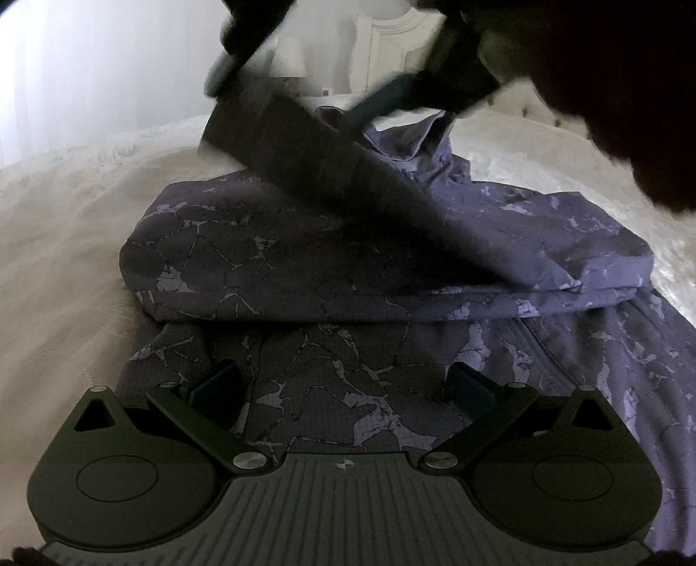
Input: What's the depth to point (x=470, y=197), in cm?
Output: Point (x=470, y=197) sits about 31.0 cm away.
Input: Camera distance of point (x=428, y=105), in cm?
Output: About 12.8 cm from the camera.
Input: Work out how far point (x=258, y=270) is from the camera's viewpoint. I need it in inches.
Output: Roughly 6.2 in.
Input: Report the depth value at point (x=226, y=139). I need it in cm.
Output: Somewhere near 12.0 cm.
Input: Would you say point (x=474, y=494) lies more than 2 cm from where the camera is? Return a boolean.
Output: true
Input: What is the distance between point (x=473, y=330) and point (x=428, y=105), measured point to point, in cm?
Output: About 11.2 cm.
